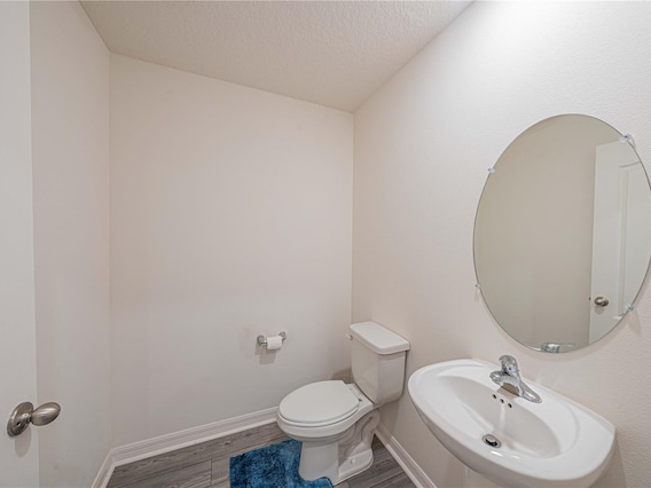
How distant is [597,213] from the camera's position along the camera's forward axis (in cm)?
80

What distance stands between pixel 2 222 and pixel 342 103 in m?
1.97

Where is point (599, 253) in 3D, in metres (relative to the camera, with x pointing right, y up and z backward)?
(0.88, -0.03, -0.80)

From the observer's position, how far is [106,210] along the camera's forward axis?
4.96 feet

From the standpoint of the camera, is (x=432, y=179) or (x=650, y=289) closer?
(x=650, y=289)

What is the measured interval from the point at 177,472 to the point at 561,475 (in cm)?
190

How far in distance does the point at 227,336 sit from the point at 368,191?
1452 mm

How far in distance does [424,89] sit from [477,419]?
5.27ft

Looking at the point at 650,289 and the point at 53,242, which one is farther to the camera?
the point at 53,242

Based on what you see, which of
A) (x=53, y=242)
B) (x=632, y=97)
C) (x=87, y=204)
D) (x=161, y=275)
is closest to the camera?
(x=632, y=97)

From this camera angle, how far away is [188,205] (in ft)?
5.60

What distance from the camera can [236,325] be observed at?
185 centimetres

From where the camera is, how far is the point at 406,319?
1.56 m

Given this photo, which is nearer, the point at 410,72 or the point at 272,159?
the point at 410,72

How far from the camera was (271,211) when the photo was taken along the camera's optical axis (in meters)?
1.91

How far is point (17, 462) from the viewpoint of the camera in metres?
0.58

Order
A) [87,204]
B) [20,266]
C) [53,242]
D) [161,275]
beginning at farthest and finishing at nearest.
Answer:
[161,275], [87,204], [53,242], [20,266]

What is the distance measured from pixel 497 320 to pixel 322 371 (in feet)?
4.84

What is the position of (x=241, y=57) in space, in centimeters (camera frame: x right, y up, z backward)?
(-49, 109, -154)

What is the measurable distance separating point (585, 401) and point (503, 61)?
129 cm

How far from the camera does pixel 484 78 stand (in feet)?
3.68

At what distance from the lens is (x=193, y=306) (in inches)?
68.4

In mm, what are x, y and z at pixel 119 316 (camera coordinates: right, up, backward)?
(-1224, -435, -1590)
